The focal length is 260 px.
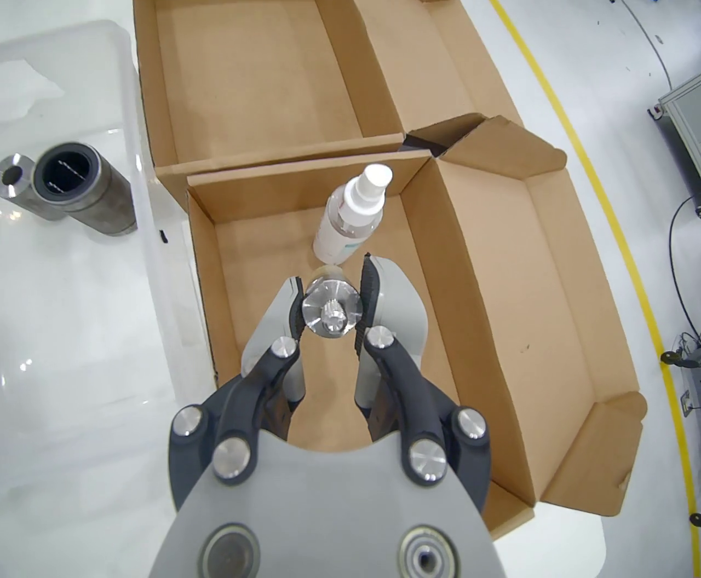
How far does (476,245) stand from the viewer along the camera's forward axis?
0.767ft

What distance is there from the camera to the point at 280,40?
30.3 centimetres

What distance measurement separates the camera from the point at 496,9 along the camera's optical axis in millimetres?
1402

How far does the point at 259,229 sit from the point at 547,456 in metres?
0.347

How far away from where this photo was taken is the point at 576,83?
57.52 inches

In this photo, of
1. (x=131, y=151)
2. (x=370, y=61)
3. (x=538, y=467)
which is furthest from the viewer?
(x=370, y=61)

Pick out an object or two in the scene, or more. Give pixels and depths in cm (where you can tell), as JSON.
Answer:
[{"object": "clear plastic tray", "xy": [71, 307]}, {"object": "dark steel bushing", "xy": [82, 189], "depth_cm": 17.4}, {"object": "white spray bottle", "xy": [351, 219], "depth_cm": 16.9}, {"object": "smaller silver cylinder", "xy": [13, 180]}]

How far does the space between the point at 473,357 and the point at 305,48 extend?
0.401 meters

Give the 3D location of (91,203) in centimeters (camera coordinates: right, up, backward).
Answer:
(-18.6, 5.6, -18.3)

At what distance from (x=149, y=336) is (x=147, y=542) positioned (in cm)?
17.7

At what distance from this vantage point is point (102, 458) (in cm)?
20.5

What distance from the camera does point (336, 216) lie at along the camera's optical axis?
0.584 feet

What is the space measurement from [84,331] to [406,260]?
12.32 inches

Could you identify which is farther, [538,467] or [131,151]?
[538,467]

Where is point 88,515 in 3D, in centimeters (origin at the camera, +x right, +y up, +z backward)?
(-21.6, -20.2, -19.3)

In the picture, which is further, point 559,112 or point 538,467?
point 559,112

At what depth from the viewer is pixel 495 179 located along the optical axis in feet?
0.966

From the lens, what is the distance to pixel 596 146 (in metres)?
1.380
